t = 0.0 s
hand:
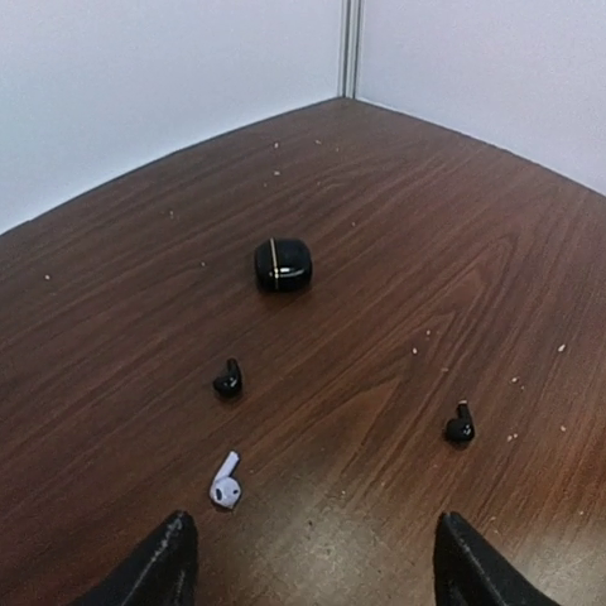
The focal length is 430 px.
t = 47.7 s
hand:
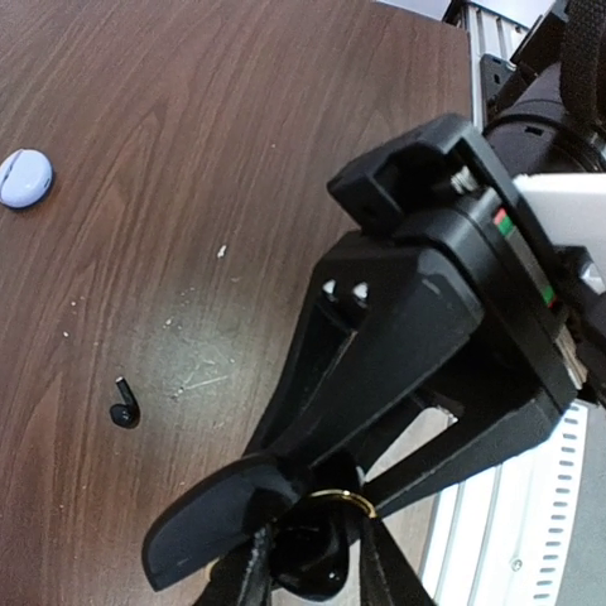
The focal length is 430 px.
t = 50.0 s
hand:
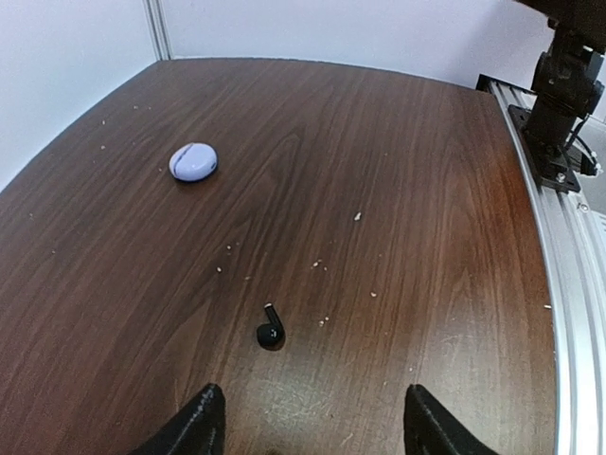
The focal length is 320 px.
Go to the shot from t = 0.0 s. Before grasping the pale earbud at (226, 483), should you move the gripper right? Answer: No.
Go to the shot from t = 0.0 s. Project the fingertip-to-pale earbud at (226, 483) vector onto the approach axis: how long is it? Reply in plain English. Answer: Along where the gripper points, the separation between its tips and the pale earbud at (226, 483) is 0.095 m.
